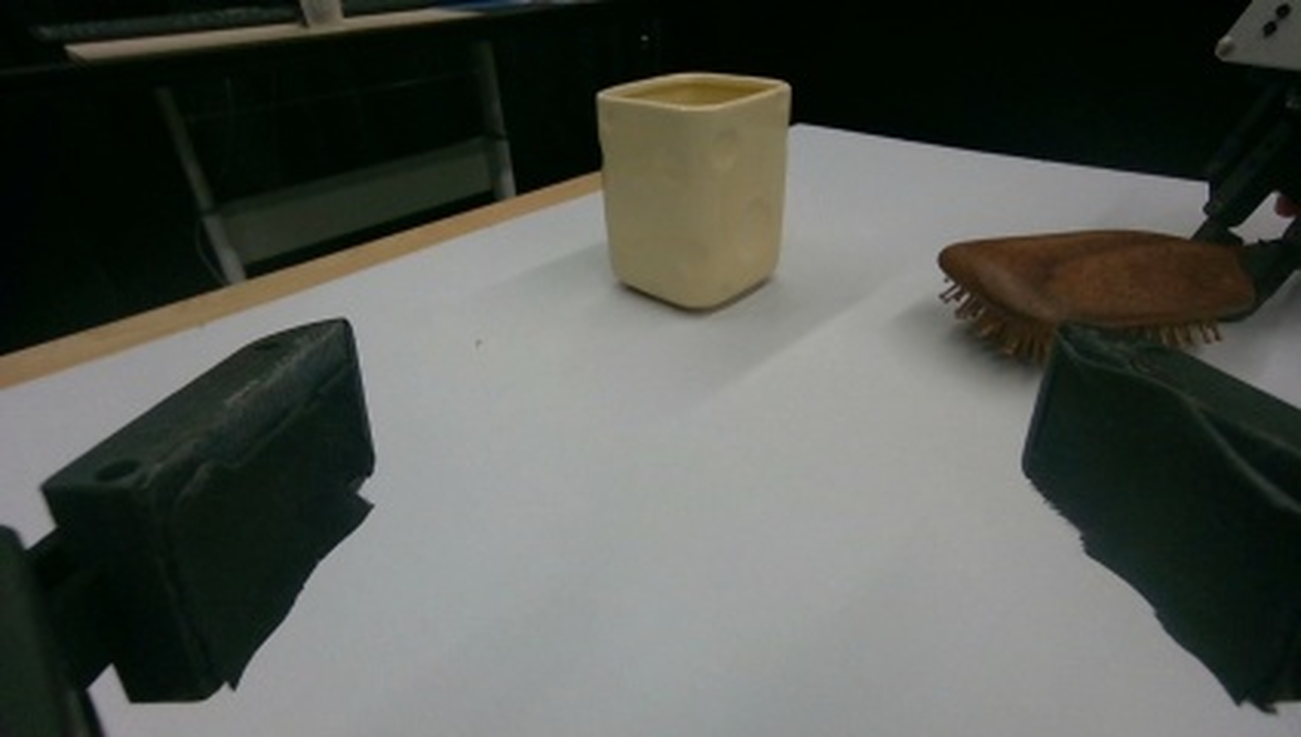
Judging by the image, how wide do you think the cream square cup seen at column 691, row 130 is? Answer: approximately 9.6 cm
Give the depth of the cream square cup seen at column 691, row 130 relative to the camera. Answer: approximately 31.0 cm
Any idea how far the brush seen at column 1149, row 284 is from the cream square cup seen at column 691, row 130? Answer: approximately 22.2 cm
